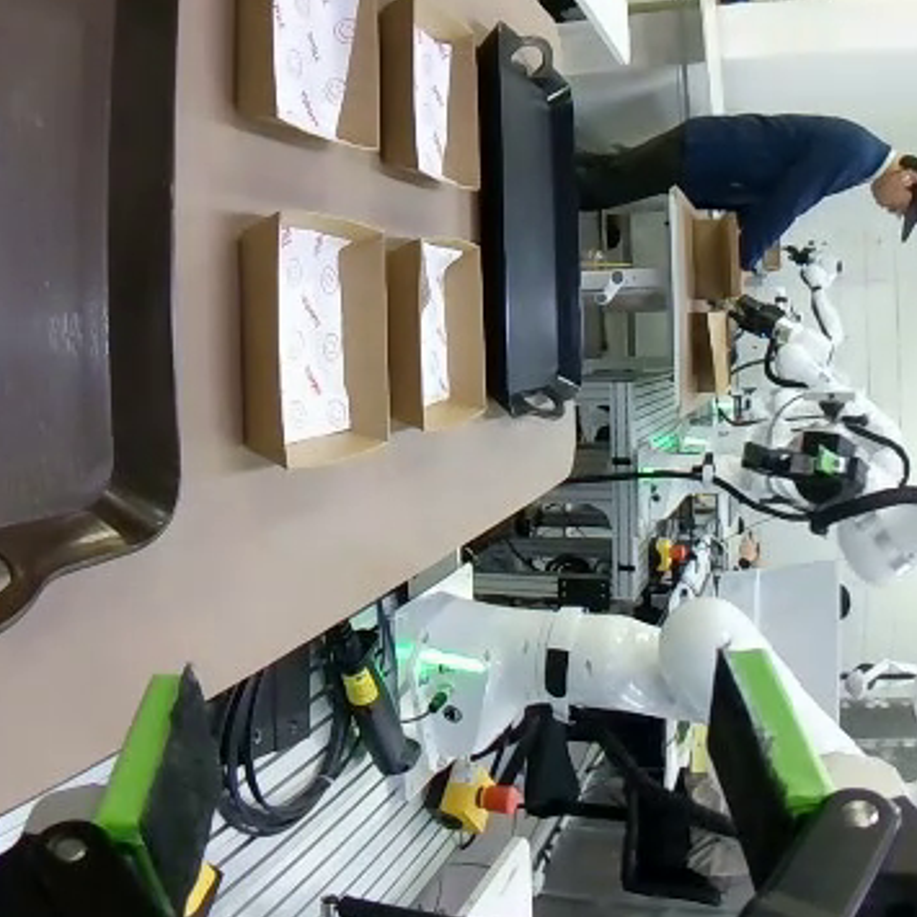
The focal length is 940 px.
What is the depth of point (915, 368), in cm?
466.2
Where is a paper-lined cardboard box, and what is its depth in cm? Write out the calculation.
Position in the image: (282, 352)
Endpoints: (311, 214), (317, 462)
Size in pixels = sqrt((317 - 311)^2 + (462 - 214)^2) = 248 px
Real size ≈ 15.6 cm
Depth = focal length * real size / size in pixels = 940 * 15.6 / 248 = 59.1 cm
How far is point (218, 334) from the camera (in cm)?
48.7
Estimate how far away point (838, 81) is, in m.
3.97
